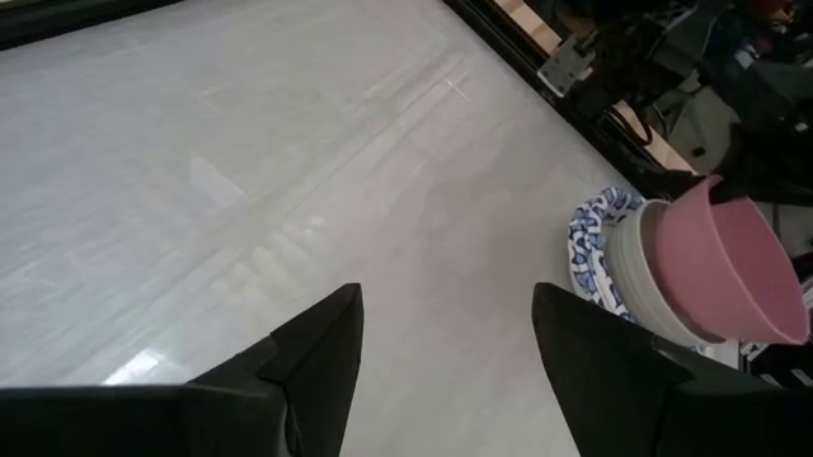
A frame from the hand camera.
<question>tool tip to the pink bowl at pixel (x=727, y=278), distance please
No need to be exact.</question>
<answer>319 millimetres</answer>
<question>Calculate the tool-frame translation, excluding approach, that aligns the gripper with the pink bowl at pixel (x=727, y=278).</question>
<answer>239 millimetres to the right, then 88 millimetres down</answer>
